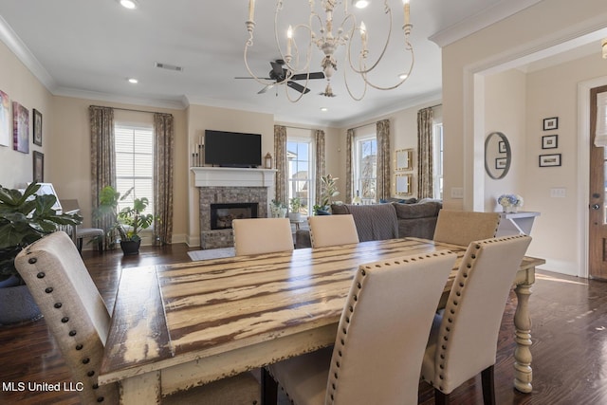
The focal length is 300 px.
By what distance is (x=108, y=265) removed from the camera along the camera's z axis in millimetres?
4348

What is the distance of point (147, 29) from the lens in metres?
3.25

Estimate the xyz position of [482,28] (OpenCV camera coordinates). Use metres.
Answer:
(1.74, -1.69, 2.96)

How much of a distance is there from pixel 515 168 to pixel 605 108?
1059mm

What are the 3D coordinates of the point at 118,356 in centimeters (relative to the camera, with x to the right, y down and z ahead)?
(-45, 38, 74)

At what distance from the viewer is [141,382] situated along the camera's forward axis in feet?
2.44

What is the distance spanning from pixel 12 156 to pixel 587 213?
6775 mm

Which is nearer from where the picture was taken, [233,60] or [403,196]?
[233,60]

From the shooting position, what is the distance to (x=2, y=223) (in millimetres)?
2350

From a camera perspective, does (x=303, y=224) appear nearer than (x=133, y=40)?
No

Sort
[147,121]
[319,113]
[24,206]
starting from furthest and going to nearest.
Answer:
[319,113] > [147,121] > [24,206]

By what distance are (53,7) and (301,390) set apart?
3.84 m

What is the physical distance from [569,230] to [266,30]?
4349 mm

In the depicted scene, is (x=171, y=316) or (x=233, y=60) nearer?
(x=171, y=316)

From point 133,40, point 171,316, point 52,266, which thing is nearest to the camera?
point 52,266

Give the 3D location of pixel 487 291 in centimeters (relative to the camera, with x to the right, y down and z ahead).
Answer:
(73, 35, 121)

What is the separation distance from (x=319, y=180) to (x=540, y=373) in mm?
5974

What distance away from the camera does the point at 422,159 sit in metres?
5.50

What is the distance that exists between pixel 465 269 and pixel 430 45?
11.1 ft

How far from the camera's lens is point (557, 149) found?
3.87 metres

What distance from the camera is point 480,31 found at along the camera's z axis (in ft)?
9.78

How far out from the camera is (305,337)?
38.6 inches

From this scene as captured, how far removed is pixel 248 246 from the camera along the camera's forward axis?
1973 mm
